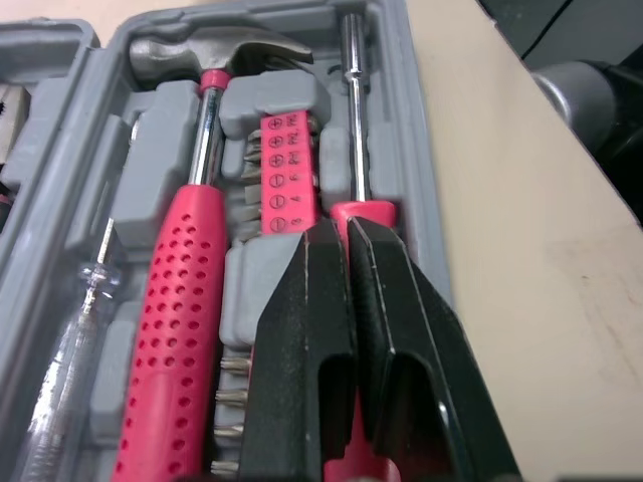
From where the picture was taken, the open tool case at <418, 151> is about 11.9 cm away.
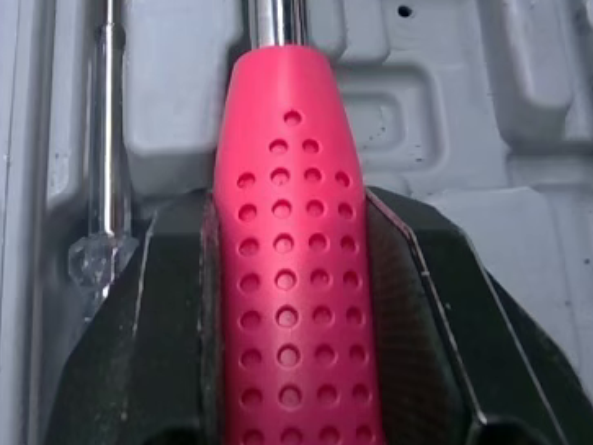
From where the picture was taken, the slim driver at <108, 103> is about 10.1 cm away.
